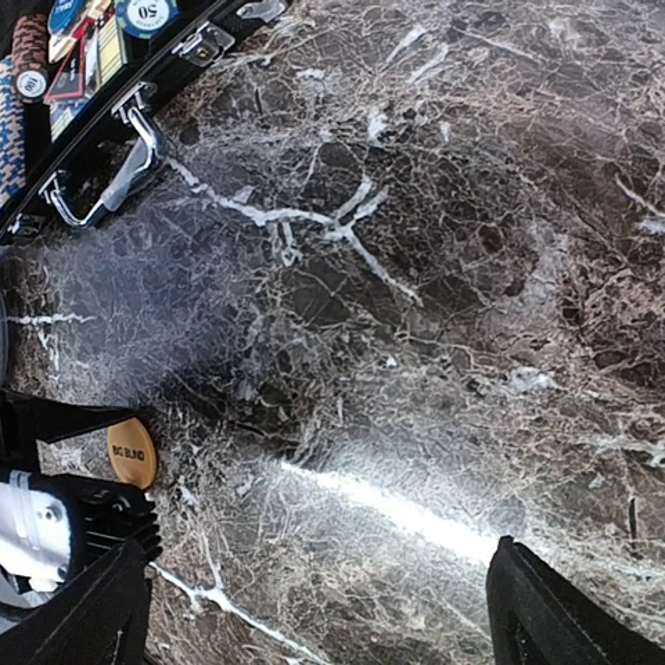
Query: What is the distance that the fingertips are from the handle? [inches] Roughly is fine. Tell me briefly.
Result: The handle lies roughly 9 in from the fingertips.
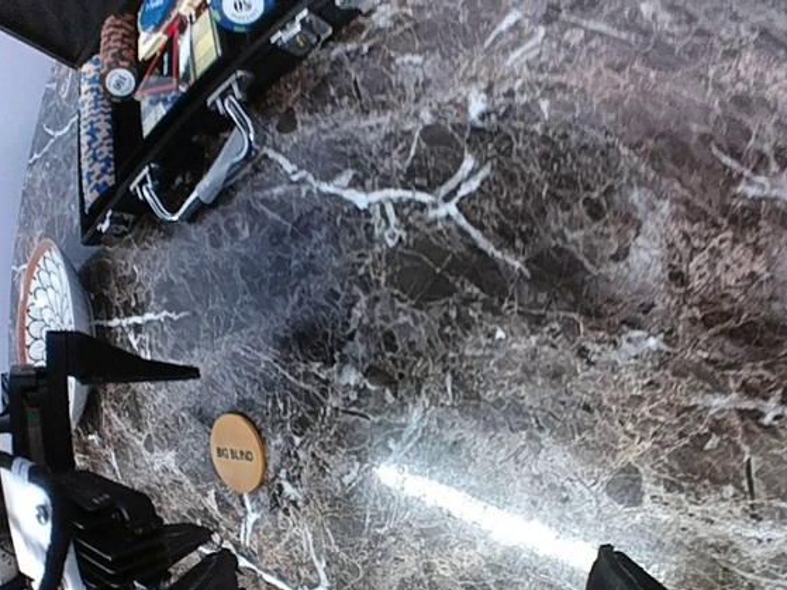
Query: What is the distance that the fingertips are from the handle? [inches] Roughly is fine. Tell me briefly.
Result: The handle lies roughly 10 in from the fingertips.
